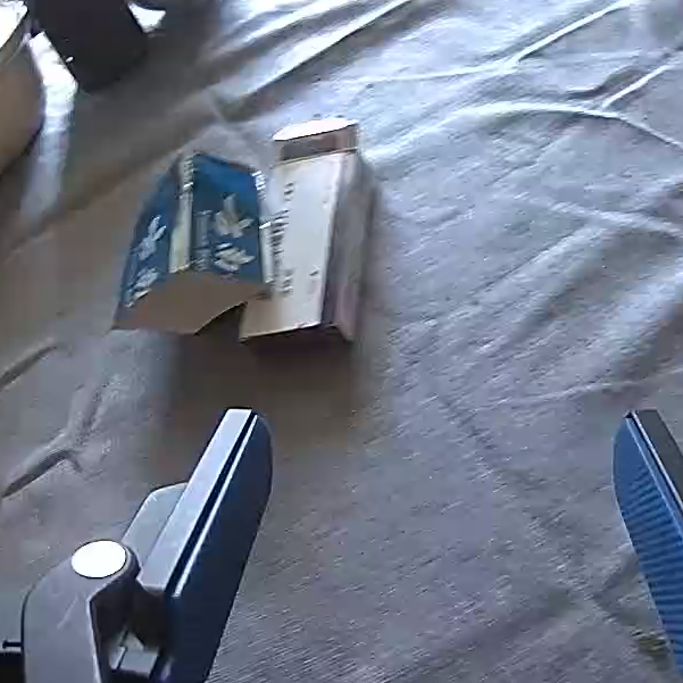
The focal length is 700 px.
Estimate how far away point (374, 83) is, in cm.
40.3
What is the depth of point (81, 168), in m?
0.433
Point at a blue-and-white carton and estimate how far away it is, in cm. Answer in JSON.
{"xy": [196, 261], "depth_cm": 27.6}
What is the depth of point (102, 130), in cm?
45.9
